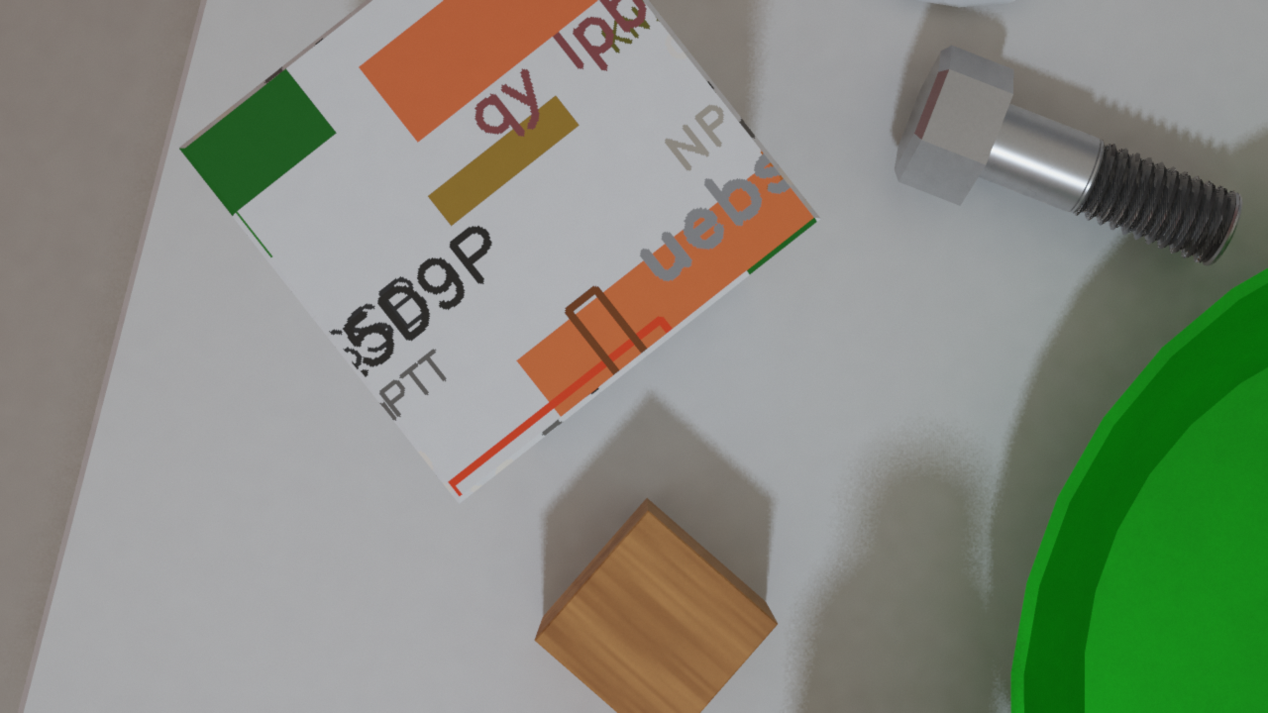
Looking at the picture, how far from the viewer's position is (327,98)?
0.273m

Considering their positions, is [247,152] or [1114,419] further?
[1114,419]

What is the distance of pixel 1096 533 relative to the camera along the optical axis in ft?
1.465

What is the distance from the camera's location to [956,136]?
1.427ft

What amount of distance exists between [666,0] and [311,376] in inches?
5.16

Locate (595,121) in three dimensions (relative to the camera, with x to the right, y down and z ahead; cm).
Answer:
(-0.6, -3.5, 27.3)

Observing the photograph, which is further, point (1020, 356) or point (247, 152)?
point (1020, 356)

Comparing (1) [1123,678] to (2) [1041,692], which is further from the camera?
(1) [1123,678]

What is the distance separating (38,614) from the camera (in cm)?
134.6

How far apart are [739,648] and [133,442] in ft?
0.535

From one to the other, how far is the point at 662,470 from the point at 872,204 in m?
0.086

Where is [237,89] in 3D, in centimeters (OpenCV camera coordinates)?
(-10.1, -6.8, 46.6)

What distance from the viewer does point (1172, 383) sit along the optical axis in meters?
0.433

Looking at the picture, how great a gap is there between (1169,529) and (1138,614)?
0.075ft

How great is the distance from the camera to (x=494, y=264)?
0.273m

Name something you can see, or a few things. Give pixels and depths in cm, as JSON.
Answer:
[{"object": "block", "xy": [655, 620], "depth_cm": 42.6}]

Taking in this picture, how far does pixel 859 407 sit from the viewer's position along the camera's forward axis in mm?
466

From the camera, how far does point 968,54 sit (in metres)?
0.448
